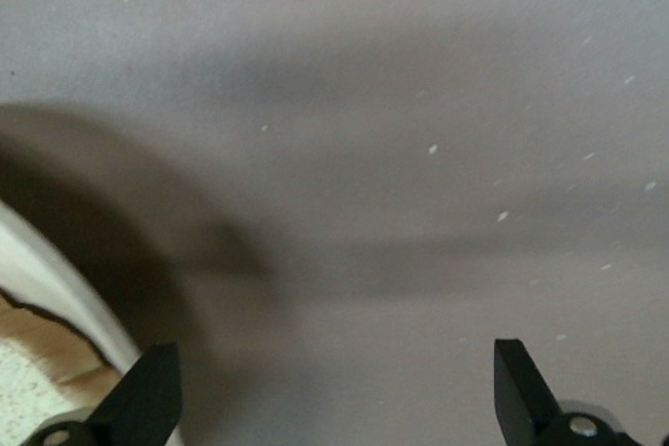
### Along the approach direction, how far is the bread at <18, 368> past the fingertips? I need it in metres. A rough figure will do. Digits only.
0.03

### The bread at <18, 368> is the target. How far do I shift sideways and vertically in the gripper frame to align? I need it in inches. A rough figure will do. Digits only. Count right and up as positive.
-5, -1

